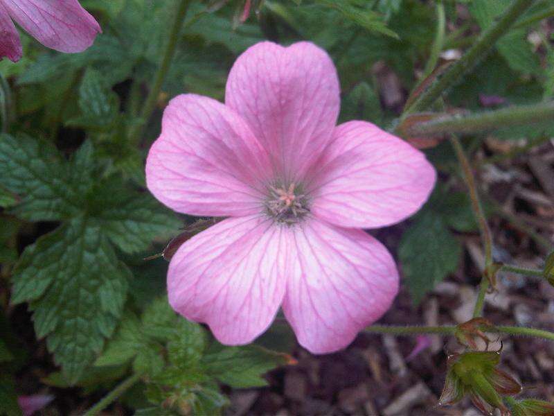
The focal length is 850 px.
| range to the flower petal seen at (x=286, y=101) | 0.112 m |
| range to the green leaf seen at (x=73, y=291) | 0.138 m |
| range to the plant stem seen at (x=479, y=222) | 0.129 m |
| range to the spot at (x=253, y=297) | 0.108 m |
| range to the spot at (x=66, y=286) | 0.138 m |
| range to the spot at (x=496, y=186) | 0.197 m |
